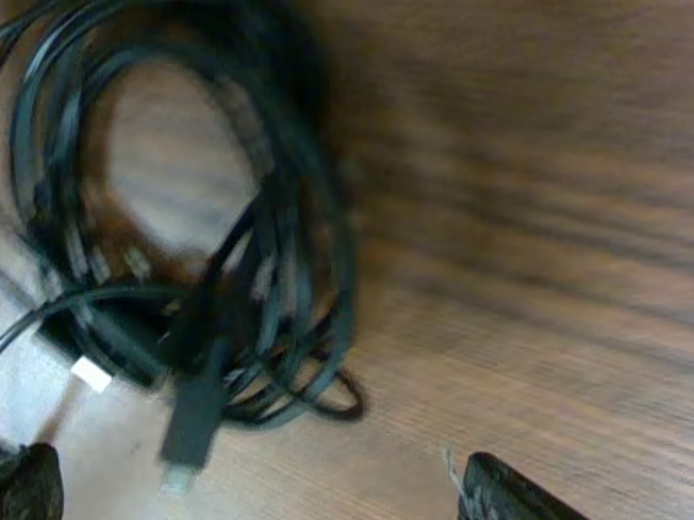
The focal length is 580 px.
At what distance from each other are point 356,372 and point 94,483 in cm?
12.9

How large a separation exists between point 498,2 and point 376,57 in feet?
0.09

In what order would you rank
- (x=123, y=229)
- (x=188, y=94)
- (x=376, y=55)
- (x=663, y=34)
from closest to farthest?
(x=663, y=34), (x=376, y=55), (x=188, y=94), (x=123, y=229)

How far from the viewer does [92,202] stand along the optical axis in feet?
0.58

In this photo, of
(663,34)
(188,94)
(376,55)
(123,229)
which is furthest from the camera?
(123,229)

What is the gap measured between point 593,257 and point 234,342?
8.0 cm

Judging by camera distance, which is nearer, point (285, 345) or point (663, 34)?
point (663, 34)

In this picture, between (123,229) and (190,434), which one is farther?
(123,229)

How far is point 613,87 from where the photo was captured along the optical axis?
11.4 centimetres

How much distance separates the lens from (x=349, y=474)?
15.7cm

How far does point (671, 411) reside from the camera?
122mm

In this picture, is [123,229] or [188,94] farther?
[123,229]

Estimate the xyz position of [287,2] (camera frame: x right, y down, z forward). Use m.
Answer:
(-0.014, -0.061, 0.136)

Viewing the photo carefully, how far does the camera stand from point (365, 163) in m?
0.14

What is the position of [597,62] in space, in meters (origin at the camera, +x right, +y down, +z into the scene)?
(0.046, -0.037, 0.114)

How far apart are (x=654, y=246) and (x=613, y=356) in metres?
0.02

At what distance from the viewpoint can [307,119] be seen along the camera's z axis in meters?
0.14

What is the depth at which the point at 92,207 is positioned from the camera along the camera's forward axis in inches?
7.01

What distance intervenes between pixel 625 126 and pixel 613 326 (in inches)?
1.54

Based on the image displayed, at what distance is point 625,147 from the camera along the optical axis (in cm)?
11.5

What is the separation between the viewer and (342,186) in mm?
140

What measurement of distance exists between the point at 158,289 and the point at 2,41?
103 mm

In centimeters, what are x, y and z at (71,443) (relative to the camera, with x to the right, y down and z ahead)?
(-10.7, 7.2, 21.0)
